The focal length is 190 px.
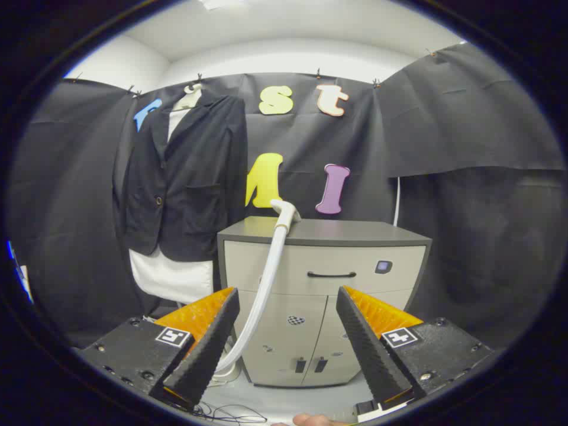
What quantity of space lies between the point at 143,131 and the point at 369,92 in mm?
1289

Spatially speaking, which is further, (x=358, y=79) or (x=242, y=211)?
(x=358, y=79)

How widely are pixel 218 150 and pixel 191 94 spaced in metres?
0.342

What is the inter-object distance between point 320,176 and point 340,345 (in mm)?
914

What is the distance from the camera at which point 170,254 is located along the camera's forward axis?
18.71 inches

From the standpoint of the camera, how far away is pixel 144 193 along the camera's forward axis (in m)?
0.472

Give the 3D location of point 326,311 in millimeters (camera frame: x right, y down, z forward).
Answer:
(109, 298, 430)

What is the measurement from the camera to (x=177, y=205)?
48.1 cm

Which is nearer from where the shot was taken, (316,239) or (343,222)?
(316,239)

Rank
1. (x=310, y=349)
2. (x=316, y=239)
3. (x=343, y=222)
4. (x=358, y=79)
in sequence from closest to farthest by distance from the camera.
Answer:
(x=316, y=239), (x=310, y=349), (x=343, y=222), (x=358, y=79)

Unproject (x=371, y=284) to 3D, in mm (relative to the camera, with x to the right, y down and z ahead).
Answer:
(219, 209, 413)

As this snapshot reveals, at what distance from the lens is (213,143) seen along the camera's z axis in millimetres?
504

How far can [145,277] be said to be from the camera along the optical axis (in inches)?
18.54

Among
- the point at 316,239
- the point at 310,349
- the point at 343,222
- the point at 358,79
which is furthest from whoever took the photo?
the point at 358,79

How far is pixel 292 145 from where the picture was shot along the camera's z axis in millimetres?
967

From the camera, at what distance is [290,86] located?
93.0 centimetres

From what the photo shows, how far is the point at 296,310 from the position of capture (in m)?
0.434

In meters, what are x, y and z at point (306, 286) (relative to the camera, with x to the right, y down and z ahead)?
(0.053, 0.202, 0.423)

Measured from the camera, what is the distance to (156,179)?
18.73 inches

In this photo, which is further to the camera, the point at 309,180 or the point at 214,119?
the point at 309,180

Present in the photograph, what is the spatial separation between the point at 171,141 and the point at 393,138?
1.039 meters

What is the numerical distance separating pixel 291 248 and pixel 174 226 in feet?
1.127

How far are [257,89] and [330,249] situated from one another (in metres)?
1.139
